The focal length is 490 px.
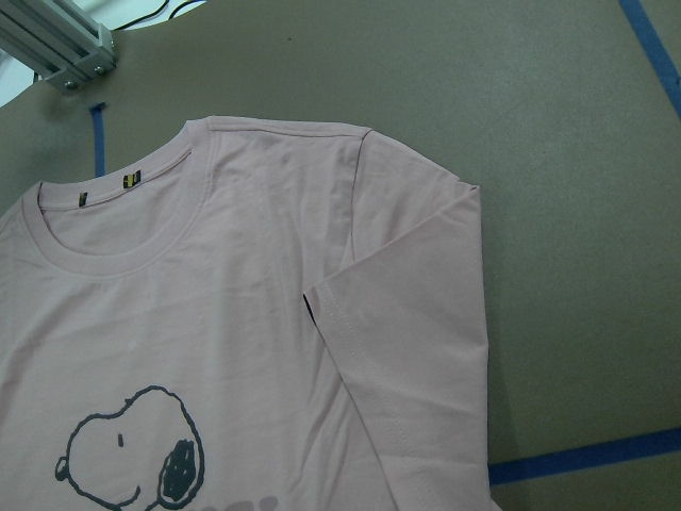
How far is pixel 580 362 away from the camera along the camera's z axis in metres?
0.254

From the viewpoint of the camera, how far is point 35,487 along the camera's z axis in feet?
1.132

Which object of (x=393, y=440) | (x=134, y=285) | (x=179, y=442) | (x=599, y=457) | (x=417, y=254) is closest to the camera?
(x=599, y=457)

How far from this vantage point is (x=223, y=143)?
14.72 inches

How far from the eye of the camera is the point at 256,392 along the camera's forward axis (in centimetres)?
30.9

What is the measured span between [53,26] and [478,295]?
0.380 m

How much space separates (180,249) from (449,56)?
232mm

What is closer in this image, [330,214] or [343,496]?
[343,496]

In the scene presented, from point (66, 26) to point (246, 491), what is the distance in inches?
14.64

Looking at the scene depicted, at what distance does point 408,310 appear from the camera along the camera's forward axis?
287 millimetres

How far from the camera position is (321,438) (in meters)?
0.288

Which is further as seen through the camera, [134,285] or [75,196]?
[75,196]

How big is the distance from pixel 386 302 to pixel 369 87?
155 mm

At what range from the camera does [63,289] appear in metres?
0.388

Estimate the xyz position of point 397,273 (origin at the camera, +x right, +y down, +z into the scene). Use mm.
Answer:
(33, 12, 296)

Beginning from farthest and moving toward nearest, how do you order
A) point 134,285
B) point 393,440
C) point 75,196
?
1. point 75,196
2. point 134,285
3. point 393,440

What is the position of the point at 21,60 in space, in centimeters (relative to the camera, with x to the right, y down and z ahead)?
(-26.4, -16.0, 40.3)

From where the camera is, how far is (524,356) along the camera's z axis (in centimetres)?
26.4

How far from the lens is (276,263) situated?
33.0cm

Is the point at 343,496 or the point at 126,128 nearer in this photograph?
the point at 343,496

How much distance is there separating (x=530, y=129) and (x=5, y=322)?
422mm

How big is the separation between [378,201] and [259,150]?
10.4 cm

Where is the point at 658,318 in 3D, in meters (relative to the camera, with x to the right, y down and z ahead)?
(0.159, 0.033, 0.247)
